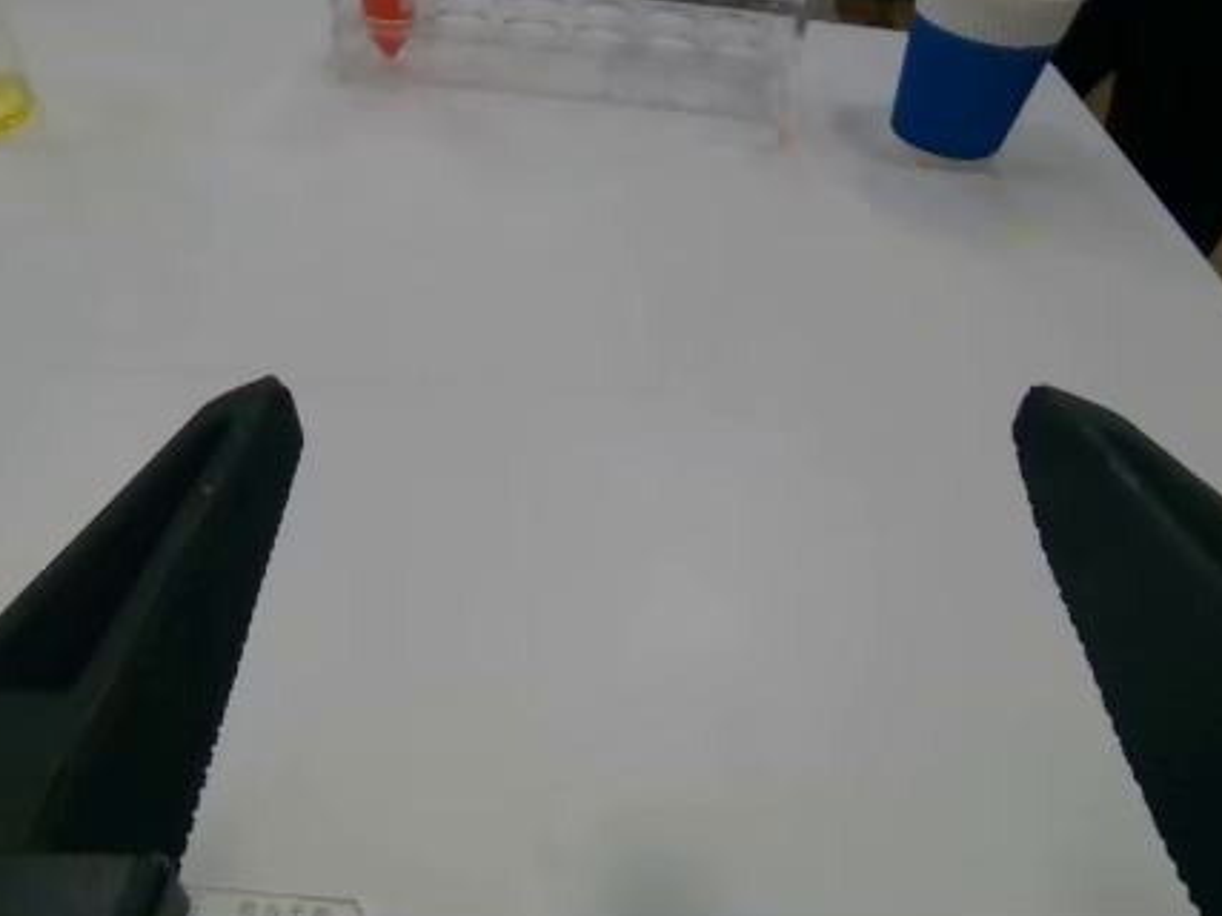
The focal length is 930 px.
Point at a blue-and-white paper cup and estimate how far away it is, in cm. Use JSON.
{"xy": [1000, 4], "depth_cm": 41.4}
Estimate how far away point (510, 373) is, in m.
0.337
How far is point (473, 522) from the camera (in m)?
0.286
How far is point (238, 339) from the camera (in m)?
0.338
